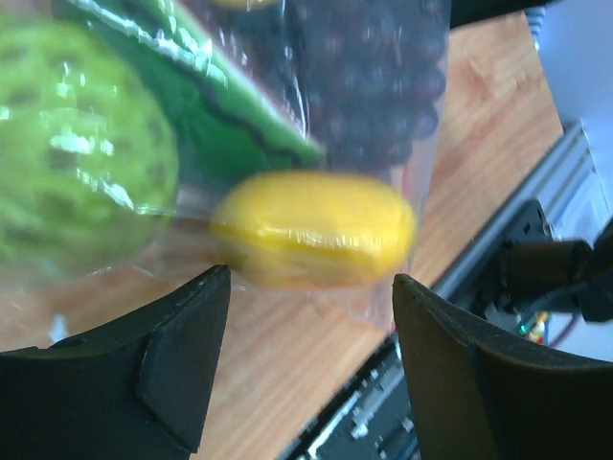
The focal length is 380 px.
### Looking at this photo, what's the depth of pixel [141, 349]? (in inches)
3.0 in.

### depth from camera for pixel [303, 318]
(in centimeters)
21.6 cm.

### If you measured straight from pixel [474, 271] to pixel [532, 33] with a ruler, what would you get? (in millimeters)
363 mm.

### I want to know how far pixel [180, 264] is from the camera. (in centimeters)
17.2 cm.

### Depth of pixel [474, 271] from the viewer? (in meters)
0.317 m.

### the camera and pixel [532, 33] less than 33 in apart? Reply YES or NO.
YES.

